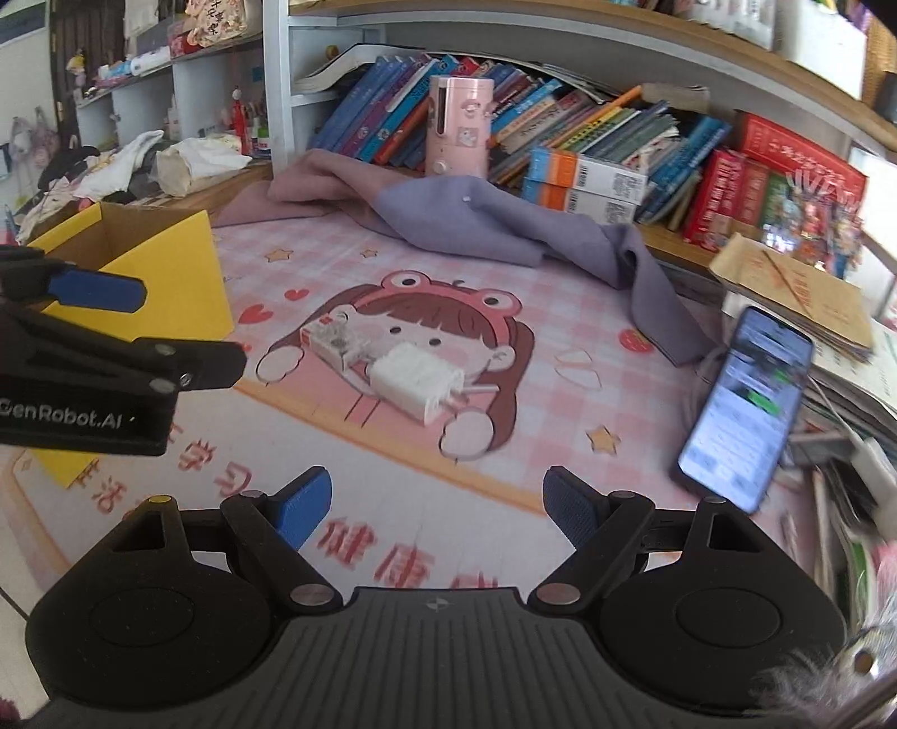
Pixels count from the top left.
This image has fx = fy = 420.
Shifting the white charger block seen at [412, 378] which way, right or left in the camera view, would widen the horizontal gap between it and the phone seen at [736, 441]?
left

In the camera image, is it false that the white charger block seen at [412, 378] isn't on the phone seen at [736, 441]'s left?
yes

